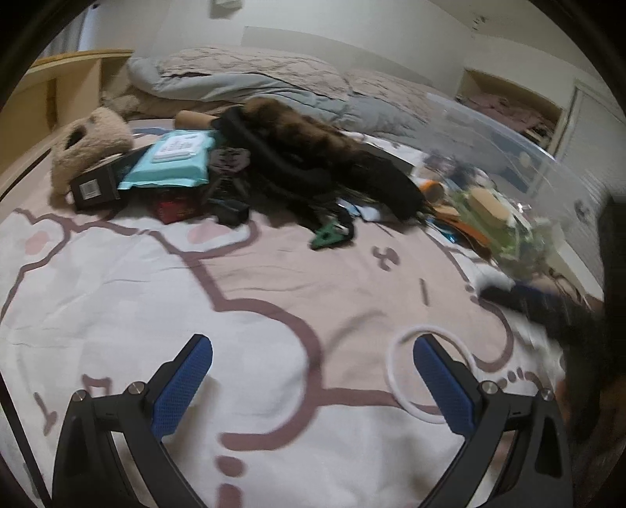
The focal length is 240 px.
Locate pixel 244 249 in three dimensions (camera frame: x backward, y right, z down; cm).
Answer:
(-21.0, -5.9, -1.7)

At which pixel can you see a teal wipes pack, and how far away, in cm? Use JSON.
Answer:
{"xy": [172, 160], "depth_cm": 22.4}

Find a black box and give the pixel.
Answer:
(98,184)

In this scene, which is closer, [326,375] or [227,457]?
[227,457]

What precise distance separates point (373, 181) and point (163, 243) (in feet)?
0.84

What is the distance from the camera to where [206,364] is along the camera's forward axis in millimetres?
101

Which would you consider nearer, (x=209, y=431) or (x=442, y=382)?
(x=442, y=382)

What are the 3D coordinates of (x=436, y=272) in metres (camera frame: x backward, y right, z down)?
(-0.249, 0.144, 0.005)

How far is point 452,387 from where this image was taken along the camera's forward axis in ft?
0.23

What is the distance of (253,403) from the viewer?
0.390ft

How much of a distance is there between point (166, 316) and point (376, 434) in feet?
0.52

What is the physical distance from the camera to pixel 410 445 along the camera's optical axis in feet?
0.35

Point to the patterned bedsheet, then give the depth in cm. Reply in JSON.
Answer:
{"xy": [117, 297], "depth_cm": 14.2}

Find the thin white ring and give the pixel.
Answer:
[395, 387]

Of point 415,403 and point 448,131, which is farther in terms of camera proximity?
point 448,131

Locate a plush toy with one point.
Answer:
(92,147)

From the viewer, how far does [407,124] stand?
2.603ft

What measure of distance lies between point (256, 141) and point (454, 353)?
0.29 meters

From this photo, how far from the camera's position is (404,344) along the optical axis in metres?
0.17

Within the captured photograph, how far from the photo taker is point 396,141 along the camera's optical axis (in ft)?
2.64

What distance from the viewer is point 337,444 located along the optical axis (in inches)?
4.26

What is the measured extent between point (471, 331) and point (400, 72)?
1.53 metres
